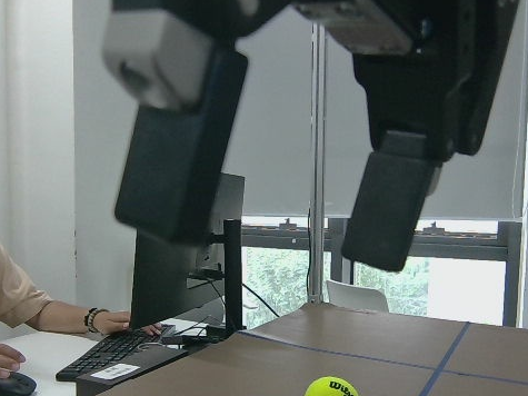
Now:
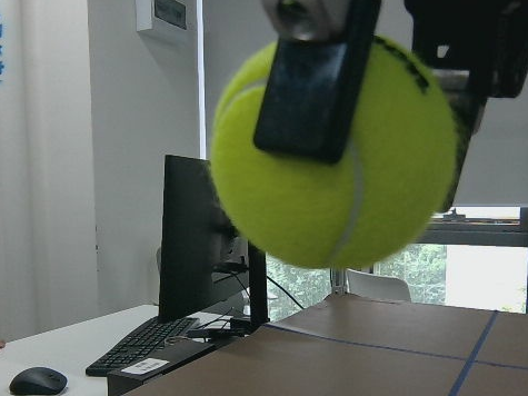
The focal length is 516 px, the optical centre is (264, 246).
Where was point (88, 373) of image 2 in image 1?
[58, 378]
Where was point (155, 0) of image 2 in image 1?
hidden
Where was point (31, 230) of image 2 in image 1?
[9, 234]
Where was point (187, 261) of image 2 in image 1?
[161, 267]
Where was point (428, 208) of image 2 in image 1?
moved
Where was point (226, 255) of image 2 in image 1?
[202, 261]
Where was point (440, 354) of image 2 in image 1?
[410, 363]
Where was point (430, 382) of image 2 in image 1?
[398, 390]
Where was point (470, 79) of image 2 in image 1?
moved
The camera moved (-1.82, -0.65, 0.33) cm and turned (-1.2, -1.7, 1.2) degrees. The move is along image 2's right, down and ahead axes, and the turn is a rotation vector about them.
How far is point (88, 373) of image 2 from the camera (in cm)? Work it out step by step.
Same point in image 1: (58, 378)
Lens distortion: small
Without the rotation = (58, 378) rotated by (1.2, 1.7, -1.2) degrees = (79, 369)
Disparity in x = 79 - 88 = -9 px, too small to triangulate
Depth by eye ≈ 107.5 cm
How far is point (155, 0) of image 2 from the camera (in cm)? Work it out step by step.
Same point in image 1: hidden, so can't triangulate
Depth by eye ≈ 240.6 cm
